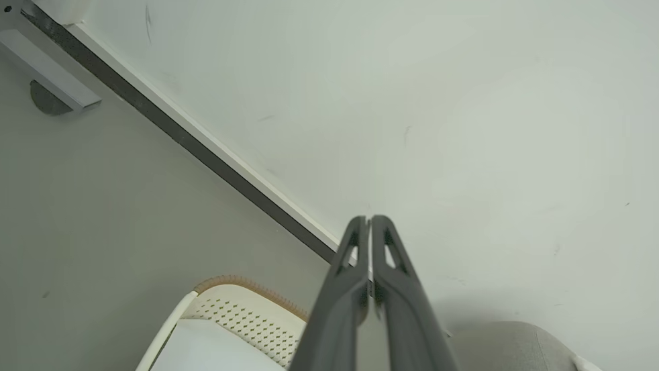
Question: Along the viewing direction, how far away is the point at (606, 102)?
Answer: 20.8 in

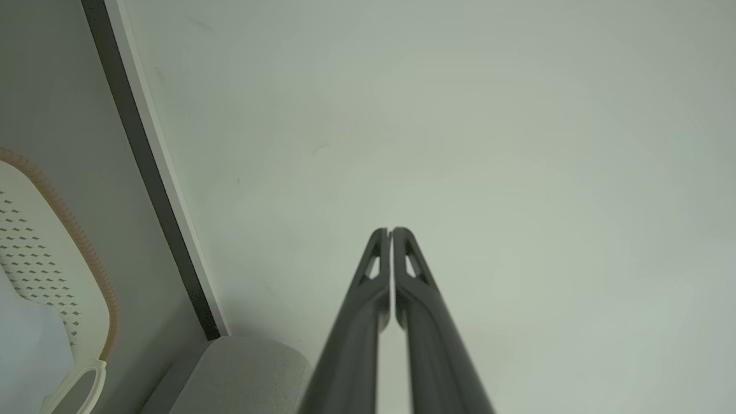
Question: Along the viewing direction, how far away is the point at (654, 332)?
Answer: 30.3 in

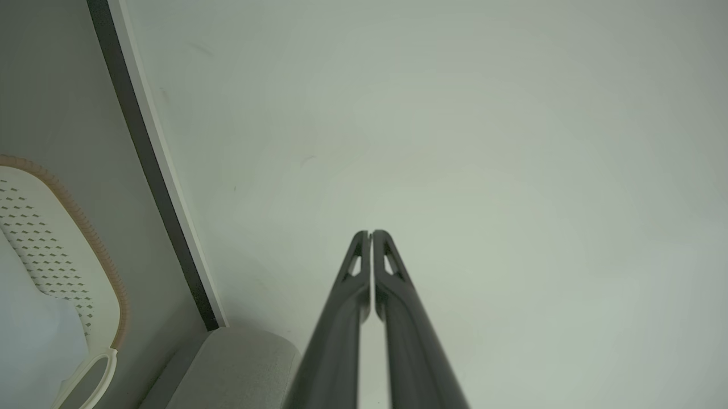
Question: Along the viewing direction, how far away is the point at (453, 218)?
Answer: 26.7 in

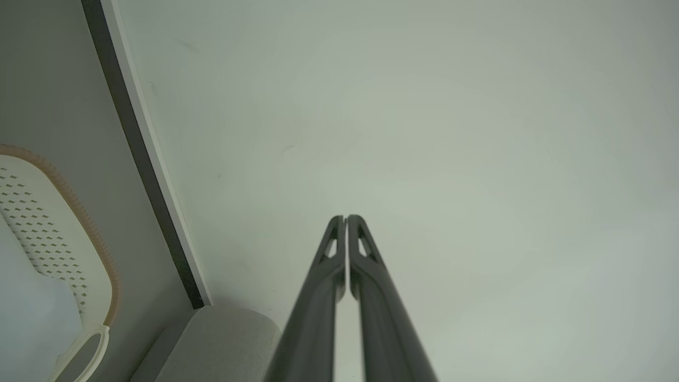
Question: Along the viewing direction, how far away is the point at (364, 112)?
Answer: 22.6 in

